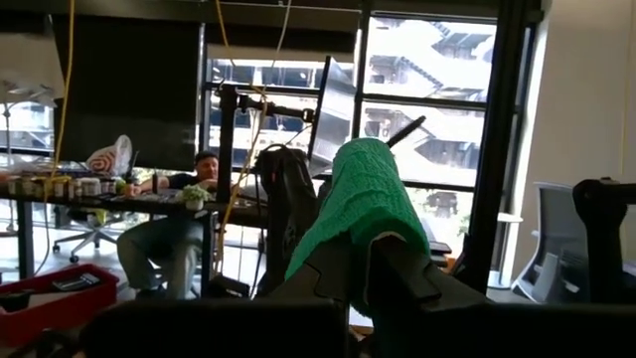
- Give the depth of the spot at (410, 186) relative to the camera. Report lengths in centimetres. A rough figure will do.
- 335 centimetres
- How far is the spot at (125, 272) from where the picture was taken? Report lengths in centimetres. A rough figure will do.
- 219 centimetres
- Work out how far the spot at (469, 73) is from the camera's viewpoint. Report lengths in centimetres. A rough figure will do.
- 320 centimetres
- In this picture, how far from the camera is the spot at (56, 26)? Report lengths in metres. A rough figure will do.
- 3.27 metres
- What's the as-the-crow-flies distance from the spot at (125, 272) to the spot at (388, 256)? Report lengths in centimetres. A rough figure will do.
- 259 centimetres
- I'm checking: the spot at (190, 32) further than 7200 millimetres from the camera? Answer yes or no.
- no
